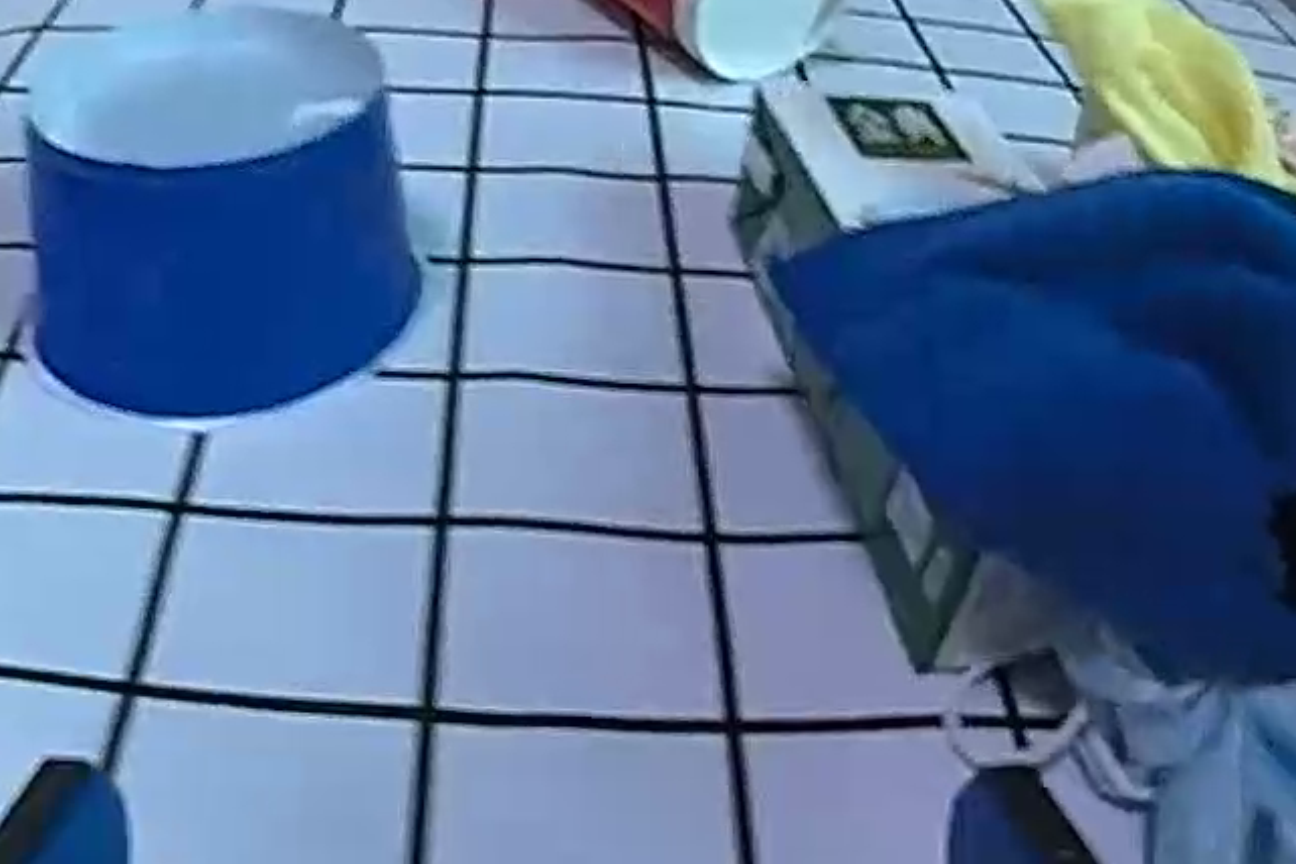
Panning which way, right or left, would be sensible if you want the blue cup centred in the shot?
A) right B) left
B

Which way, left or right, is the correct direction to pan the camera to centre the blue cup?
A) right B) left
B

